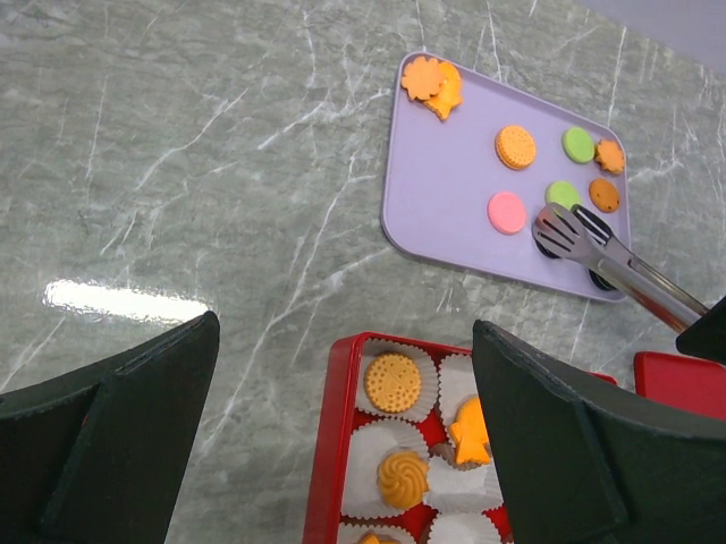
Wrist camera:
The depth at the pink disc at column 507, row 211 is 456 mm.
From the camera's viewpoint, the closer of the point at column 559, row 298 and the point at column 490, row 393 is the point at column 490, row 393.
The depth at the tray at column 442, row 183 is 440 mm.
The point at column 320, row 360 appears at a camera distance of 360 mm.
The point at column 428, row 309 sits 405 mm from the camera.
Between the point at column 94, row 248 and the point at column 543, row 207, the nearer to the camera turns out to be the point at column 94, row 248.
The estimated depth of the point at column 260, row 506 from the camera is 320 mm.
